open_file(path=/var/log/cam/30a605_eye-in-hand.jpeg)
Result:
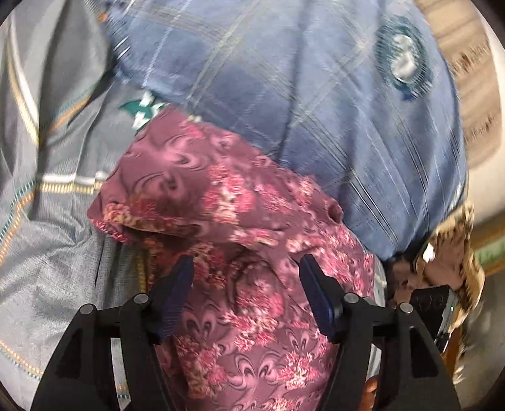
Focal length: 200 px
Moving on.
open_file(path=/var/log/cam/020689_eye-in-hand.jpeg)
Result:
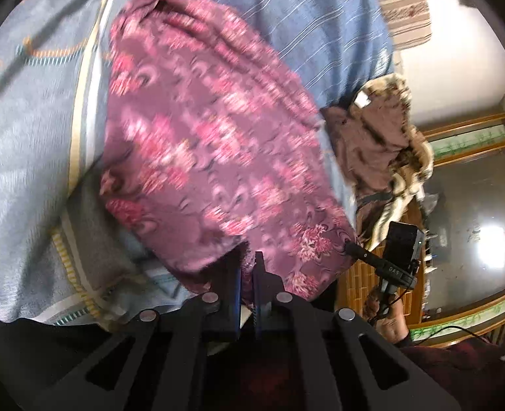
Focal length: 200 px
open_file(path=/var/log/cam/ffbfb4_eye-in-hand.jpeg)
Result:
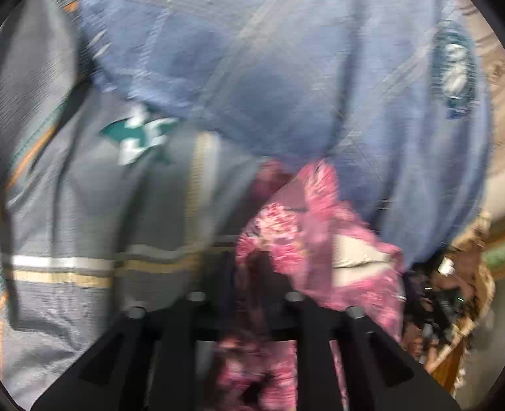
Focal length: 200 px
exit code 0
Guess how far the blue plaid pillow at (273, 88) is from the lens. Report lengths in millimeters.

181 millimeters

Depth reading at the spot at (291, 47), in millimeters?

147 millimeters

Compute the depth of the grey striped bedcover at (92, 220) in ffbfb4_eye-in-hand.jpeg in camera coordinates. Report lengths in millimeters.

103 millimeters

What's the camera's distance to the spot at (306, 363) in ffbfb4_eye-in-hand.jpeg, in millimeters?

46 millimeters

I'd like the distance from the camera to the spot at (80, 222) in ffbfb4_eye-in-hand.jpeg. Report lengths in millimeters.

98 millimeters

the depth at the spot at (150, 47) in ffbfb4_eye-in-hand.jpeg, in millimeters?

130 millimeters

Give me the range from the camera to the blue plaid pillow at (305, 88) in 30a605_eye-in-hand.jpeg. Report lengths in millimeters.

243 millimeters

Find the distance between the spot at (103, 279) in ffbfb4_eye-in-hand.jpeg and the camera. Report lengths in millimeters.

93 millimeters

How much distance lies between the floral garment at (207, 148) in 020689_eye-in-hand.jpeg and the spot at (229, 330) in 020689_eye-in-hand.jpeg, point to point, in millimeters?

144 millimeters

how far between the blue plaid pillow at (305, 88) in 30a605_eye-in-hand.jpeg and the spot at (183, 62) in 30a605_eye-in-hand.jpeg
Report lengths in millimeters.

170 millimeters

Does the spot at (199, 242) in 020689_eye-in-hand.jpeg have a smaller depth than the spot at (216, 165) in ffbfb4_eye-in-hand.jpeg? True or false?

True

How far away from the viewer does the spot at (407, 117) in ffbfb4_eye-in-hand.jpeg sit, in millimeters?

198 millimeters

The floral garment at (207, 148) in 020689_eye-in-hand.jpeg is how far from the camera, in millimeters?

167 millimeters

